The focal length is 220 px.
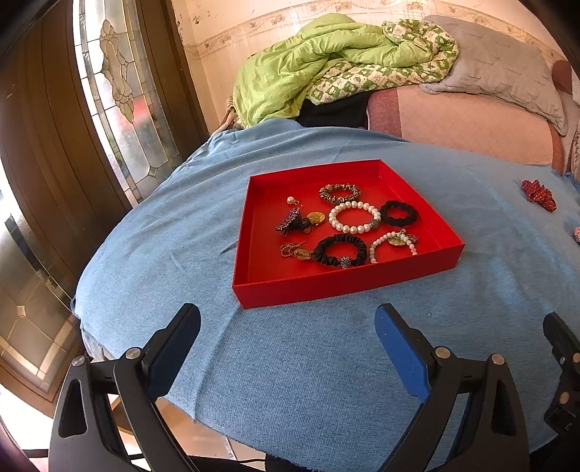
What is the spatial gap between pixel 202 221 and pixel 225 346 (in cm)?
22.2

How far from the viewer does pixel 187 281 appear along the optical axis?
0.828ft

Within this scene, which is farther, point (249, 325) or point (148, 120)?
point (148, 120)

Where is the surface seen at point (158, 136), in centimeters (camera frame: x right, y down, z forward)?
(-61.4, -50.1, 83.3)

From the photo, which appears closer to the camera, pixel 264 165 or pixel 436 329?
pixel 436 329

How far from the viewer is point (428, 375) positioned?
0.180 feet

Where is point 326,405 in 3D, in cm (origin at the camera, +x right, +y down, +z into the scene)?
(2.9, 12.2, 13.3)

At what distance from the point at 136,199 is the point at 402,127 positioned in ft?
3.467

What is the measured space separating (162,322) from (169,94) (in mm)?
1102

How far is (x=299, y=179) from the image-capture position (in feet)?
1.233

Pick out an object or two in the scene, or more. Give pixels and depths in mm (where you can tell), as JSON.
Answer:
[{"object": "glass door", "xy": [119, 91]}, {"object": "pearl bracelet", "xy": [353, 217]}, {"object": "red tray", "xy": [340, 283], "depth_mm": 194}, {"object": "beaded bracelet", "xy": [339, 192]}]

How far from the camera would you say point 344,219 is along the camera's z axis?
29.1 centimetres

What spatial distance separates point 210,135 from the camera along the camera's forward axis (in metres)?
1.103

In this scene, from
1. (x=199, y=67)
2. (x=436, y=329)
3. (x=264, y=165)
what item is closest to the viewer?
(x=436, y=329)

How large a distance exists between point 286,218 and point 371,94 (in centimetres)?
58.1

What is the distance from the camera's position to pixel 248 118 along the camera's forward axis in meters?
0.690

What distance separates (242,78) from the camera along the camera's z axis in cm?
68.0

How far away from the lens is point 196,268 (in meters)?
0.267
